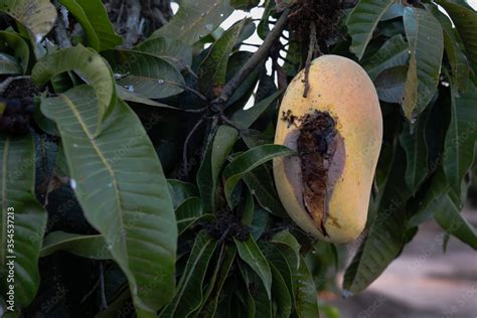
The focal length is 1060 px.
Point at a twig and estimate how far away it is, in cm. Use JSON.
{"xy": [253, 60], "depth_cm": 78.8}
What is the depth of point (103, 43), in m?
0.776
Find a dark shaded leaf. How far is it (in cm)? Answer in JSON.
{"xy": [422, 59], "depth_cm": 72.1}
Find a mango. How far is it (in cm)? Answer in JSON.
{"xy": [328, 148], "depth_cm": 69.3}
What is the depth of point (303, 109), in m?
0.706
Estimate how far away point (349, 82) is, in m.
0.706
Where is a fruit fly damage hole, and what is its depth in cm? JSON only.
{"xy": [318, 163], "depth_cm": 69.6}
